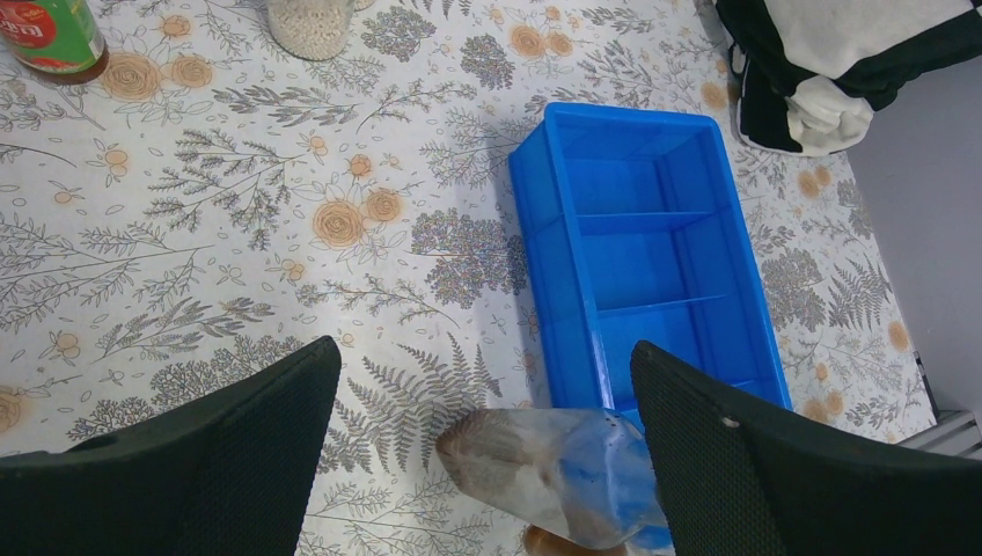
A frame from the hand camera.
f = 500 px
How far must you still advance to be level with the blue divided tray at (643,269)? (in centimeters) 25.7 cm
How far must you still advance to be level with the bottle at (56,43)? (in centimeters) 23.1 cm
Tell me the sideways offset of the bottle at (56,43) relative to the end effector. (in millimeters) left by 272 mm
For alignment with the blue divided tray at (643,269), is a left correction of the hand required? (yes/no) no
